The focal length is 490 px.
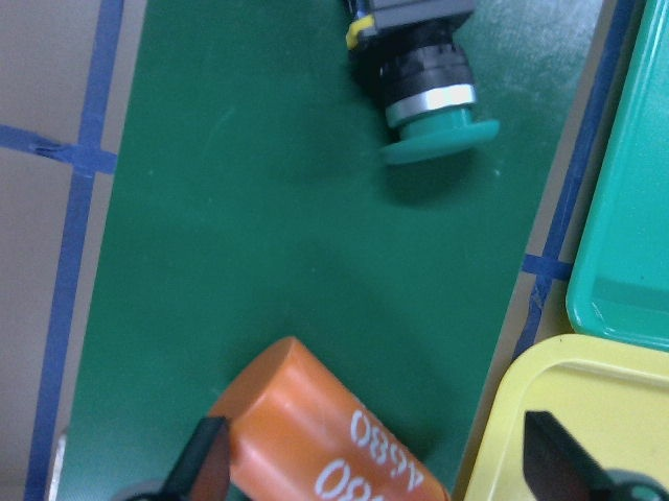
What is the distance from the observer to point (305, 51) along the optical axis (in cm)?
16.3

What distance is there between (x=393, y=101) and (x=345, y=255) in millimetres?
56

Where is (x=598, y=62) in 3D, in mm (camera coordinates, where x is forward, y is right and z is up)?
(241, 130, 94)

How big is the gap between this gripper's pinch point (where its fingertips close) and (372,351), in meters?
0.031

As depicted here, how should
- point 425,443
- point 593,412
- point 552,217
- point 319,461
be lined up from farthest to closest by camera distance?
point 593,412 > point 552,217 > point 425,443 > point 319,461

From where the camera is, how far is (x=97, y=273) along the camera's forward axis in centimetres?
16.6

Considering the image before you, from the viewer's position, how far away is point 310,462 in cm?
14.4

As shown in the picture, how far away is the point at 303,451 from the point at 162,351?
0.066 metres

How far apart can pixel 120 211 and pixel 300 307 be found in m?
0.070

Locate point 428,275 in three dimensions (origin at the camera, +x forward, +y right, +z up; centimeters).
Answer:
(18.1, 3.4, -0.9)

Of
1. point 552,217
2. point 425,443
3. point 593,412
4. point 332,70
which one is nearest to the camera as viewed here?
point 332,70

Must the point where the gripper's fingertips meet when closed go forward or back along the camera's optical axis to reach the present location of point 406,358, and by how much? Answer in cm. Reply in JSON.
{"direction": "forward", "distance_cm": 2.5}

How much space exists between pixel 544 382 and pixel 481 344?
0.106 meters

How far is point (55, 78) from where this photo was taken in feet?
0.709

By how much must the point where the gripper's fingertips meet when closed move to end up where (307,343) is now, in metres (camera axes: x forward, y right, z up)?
(0.020, -0.022, 0.023)

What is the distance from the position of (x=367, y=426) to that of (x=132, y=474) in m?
0.094

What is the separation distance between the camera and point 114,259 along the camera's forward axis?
166 millimetres

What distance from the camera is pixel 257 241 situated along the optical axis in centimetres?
17.2

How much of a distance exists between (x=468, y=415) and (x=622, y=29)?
201mm

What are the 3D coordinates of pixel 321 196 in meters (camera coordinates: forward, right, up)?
(0.172, -0.005, 0.019)

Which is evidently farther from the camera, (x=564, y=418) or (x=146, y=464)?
(x=564, y=418)

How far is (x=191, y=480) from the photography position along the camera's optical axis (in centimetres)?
11.3

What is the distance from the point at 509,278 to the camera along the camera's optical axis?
0.183 metres

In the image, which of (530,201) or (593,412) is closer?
(530,201)

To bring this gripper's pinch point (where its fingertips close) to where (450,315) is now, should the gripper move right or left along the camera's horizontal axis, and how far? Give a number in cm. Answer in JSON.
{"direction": "right", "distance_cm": 3.1}

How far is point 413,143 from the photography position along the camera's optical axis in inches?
6.13

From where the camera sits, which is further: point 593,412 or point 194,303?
point 593,412
